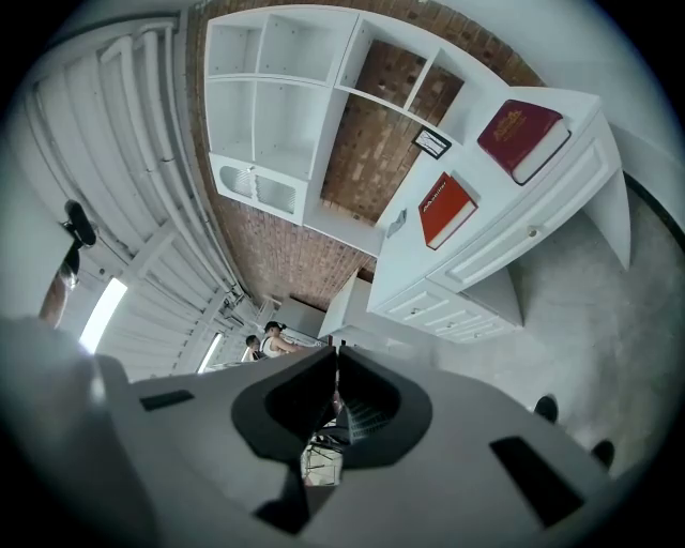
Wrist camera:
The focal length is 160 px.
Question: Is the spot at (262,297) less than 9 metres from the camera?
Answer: Yep.

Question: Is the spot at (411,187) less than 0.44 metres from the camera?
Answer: Nope.

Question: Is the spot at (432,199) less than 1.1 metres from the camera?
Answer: Yep.

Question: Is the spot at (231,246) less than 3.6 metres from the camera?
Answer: Yep.

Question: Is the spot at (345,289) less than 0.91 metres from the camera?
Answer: Nope.

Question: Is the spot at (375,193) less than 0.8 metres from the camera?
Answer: Nope.

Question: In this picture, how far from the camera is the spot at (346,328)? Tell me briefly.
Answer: From the lens, the spot at (346,328) is about 1.73 metres away.

